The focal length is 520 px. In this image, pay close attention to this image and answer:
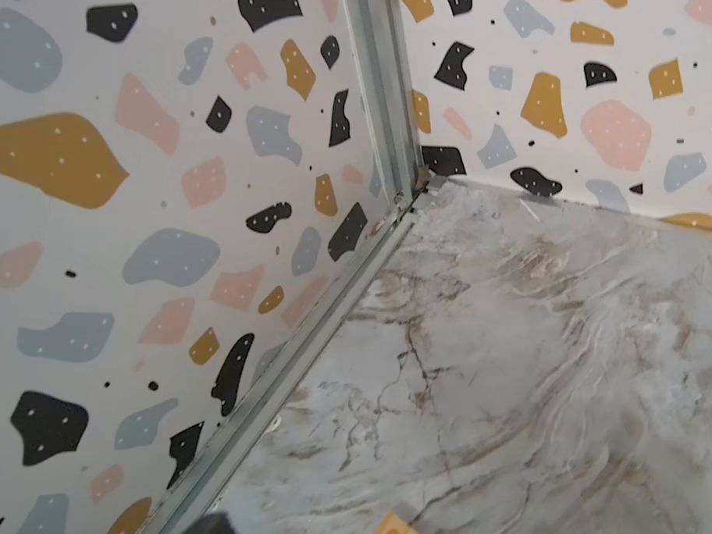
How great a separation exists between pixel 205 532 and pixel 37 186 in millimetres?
240

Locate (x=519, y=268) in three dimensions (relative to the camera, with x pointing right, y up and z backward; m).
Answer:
(0.127, -0.002, -0.393)

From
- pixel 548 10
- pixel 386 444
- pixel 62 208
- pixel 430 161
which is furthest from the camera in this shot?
pixel 430 161

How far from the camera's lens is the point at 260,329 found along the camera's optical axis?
1.433 feet

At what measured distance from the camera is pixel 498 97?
432 millimetres

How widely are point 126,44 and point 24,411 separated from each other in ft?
0.584

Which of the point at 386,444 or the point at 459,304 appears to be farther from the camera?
the point at 459,304

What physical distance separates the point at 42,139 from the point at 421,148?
1.014 ft

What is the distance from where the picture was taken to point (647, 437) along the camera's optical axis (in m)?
0.279

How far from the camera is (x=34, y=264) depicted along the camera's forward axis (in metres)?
0.300

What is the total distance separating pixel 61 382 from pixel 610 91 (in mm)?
390

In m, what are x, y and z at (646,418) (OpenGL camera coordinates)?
(0.172, -0.086, -0.286)

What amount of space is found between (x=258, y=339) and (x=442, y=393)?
161 mm

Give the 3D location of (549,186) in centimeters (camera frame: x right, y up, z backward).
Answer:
(17.9, 6.8, -46.1)

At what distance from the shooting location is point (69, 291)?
317mm

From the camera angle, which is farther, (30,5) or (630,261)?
(630,261)

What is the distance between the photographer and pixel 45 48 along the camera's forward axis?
280mm

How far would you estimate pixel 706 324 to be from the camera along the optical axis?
0.315 m

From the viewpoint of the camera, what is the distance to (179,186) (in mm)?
351

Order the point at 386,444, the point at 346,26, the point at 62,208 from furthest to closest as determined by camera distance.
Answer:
the point at 346,26 > the point at 386,444 > the point at 62,208

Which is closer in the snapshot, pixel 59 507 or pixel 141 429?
pixel 59 507

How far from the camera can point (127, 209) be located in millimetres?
330

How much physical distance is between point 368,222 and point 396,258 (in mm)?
102
